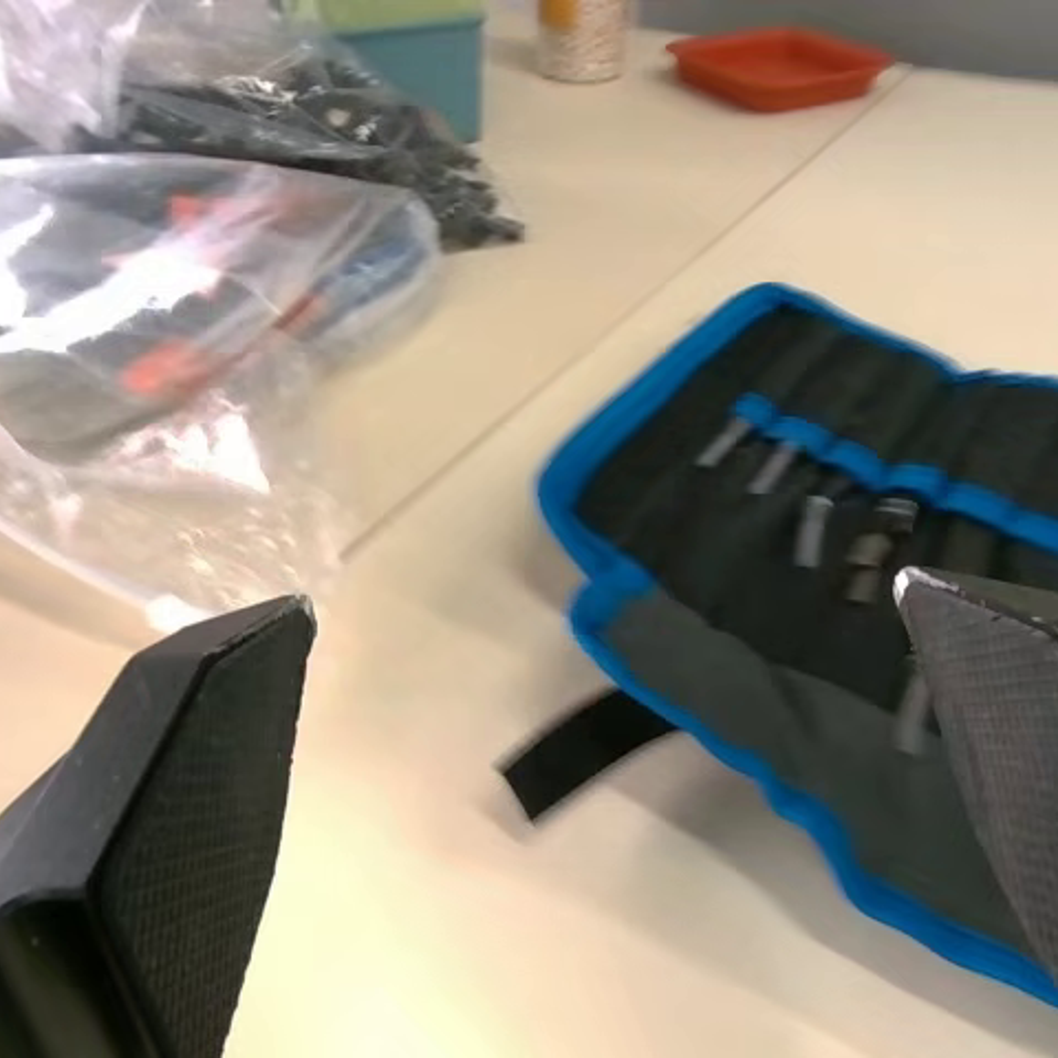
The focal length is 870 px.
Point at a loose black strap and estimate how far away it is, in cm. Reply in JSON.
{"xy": [578, 750], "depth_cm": 17.9}
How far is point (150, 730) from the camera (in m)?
0.066
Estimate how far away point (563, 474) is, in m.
0.239
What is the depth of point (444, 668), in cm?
20.4
